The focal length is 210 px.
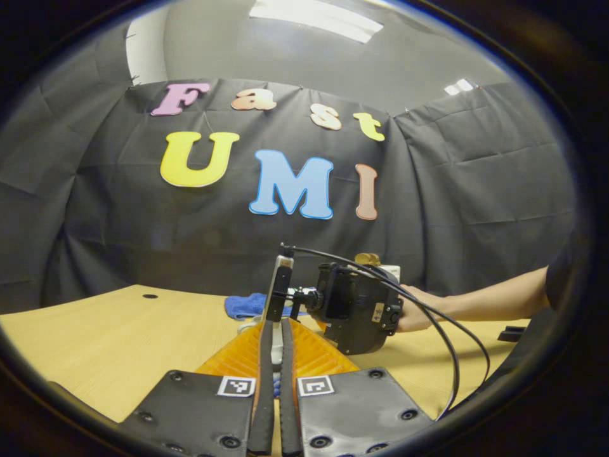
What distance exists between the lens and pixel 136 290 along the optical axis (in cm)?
58.7

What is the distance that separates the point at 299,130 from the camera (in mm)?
978

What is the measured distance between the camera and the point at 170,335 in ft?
1.09

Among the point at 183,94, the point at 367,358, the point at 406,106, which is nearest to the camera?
the point at 367,358

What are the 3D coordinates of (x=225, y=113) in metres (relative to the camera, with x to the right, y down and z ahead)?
(-0.391, -0.699, 0.863)

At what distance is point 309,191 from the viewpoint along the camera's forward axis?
935 millimetres

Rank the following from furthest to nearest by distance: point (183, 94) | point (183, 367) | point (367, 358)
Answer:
1. point (183, 94)
2. point (367, 358)
3. point (183, 367)

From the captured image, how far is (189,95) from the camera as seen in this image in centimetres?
79.7

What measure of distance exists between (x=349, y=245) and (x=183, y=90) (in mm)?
1397

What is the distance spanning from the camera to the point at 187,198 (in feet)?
2.47

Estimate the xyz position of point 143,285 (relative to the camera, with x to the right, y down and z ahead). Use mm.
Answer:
(-697, 286, 663)

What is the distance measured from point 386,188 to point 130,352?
1327mm

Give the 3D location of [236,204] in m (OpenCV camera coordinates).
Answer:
(-0.284, -0.118, 0.824)

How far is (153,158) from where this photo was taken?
27.59 inches

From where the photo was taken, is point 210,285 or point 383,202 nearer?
point 210,285

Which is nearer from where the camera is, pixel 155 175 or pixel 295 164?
pixel 155 175

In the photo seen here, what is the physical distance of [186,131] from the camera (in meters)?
0.78

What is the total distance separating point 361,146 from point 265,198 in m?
0.69

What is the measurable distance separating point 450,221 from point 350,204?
1.879ft

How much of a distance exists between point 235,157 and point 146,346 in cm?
87.4

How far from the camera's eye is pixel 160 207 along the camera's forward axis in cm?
70.9

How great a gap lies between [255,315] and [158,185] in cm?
72.4

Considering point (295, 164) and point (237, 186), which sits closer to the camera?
point (237, 186)
